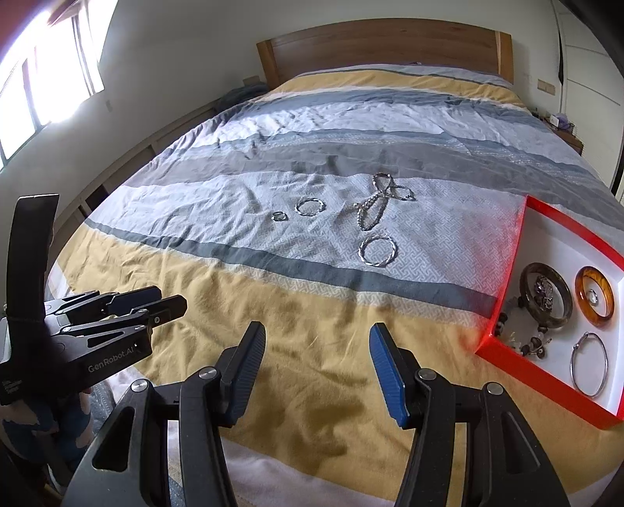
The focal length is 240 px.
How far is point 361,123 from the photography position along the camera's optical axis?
55.2 centimetres

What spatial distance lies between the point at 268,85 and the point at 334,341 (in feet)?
6.85

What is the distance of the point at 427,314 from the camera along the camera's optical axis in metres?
0.19

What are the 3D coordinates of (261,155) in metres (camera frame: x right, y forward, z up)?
(-0.129, 0.499, 0.253)

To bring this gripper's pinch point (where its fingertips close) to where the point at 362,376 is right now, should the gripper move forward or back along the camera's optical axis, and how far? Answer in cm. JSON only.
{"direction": "forward", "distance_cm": 3.7}

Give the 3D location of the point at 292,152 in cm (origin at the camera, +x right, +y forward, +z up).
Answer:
(-5.2, 46.0, 23.5)

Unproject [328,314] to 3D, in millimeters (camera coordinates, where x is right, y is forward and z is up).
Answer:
(10, 211, -44)

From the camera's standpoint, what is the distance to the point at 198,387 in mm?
66

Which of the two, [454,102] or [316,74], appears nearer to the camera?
[454,102]

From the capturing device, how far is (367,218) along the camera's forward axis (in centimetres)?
28.3

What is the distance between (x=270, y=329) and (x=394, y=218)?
0.18 metres

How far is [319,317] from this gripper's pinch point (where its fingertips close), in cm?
8.2

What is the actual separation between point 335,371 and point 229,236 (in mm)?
224

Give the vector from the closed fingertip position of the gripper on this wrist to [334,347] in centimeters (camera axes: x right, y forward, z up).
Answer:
(1.3, 6.1, -3.0)

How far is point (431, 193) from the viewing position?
0.948 feet

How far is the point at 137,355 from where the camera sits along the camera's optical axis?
102 mm

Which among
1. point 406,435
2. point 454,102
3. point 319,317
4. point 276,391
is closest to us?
point 406,435

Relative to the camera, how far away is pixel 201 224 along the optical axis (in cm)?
34.6

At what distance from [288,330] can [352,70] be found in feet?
4.79

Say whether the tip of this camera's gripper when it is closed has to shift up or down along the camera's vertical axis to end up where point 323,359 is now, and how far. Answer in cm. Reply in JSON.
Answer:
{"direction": "down", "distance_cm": 3.9}

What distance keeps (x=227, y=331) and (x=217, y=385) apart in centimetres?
14.8

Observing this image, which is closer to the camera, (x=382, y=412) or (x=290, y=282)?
(x=382, y=412)

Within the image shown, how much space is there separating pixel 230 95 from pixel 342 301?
2085mm

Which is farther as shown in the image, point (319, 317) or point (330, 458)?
point (319, 317)

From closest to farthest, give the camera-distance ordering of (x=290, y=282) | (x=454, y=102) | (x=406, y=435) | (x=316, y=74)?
(x=406, y=435)
(x=290, y=282)
(x=454, y=102)
(x=316, y=74)

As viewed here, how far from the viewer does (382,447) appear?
5.01 inches

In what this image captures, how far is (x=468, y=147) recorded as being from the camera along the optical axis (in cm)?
37.7
